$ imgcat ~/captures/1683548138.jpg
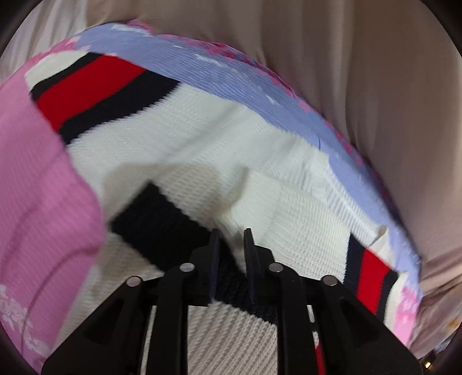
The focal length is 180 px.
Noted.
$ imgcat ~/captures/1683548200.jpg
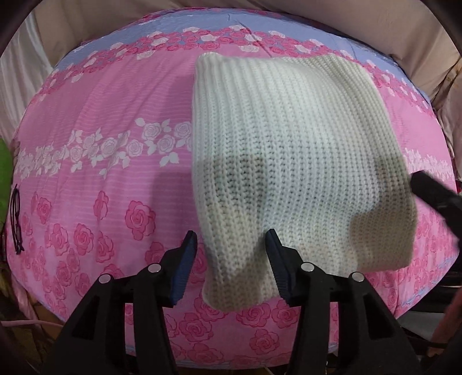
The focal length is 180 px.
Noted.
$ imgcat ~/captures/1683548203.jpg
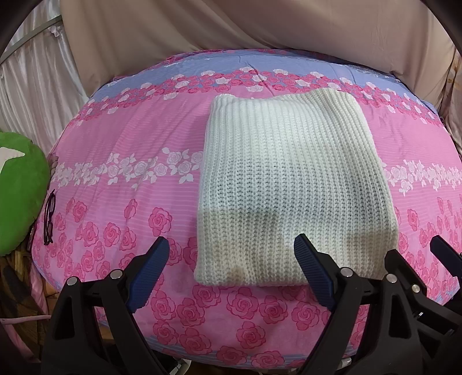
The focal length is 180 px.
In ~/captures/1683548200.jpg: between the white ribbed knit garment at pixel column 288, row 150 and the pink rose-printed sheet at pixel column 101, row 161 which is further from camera the pink rose-printed sheet
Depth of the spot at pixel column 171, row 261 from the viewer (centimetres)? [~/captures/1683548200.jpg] roughly 8.0 centimetres
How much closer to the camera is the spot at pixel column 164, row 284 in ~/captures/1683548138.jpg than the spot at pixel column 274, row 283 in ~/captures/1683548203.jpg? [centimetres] 7.7 centimetres
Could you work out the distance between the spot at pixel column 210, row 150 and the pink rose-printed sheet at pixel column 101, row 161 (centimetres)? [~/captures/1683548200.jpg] roughly 14.6 centimetres
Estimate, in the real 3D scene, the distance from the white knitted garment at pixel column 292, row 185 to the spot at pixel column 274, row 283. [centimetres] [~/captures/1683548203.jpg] roughly 9.0 centimetres
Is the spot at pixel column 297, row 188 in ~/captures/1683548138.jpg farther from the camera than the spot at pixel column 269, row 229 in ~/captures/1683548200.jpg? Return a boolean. true
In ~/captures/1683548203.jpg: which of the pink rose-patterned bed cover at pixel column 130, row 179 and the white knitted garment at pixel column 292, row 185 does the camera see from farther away the pink rose-patterned bed cover
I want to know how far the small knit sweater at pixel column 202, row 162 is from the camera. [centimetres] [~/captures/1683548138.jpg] roughly 15.7 centimetres
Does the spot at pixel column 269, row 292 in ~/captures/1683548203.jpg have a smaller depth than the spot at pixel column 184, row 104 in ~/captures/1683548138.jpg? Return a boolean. true
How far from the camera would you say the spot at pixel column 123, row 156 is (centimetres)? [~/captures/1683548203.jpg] roughly 27.1 centimetres
